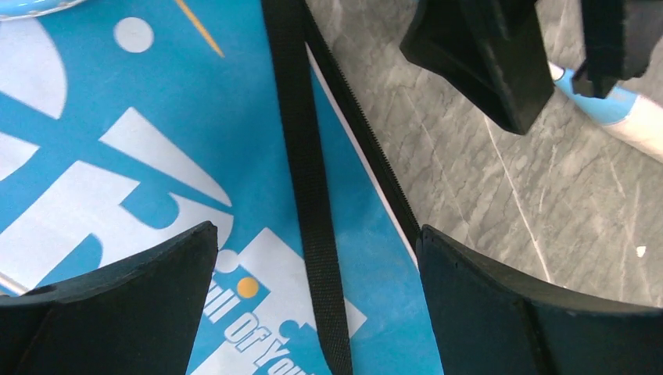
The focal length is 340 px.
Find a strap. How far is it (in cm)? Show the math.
Location: (313, 156)
Edges: (293, 189), (327, 184)
Span in the image = sqrt((327 - 293)**2 + (189 - 184)**2) = 34 px
Physical span ~ 1.8 cm
Distance = focal length * physical span / span in the image = 340 * 1.8 / 34 = 18.0 cm
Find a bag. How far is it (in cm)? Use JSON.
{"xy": [156, 156], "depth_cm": 16.7}
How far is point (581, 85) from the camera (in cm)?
10.8
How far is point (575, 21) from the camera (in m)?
0.21
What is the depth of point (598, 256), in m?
0.25
